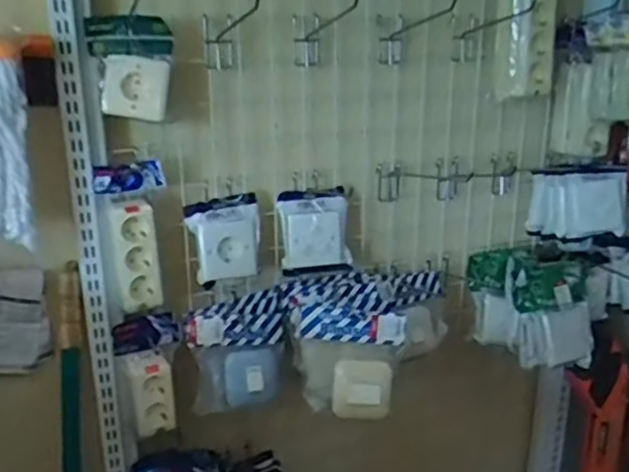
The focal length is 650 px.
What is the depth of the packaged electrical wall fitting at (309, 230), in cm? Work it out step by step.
Edges: (306, 190), (313, 271)
Actual size ≈ 13.4 cm
Size in the image = √((313 − 306)² + (271 − 190)²) = 81 px
Depth = focal length × actual size ÷ size in the image = 650 × 13.4 ÷ 81 = 107.5 cm
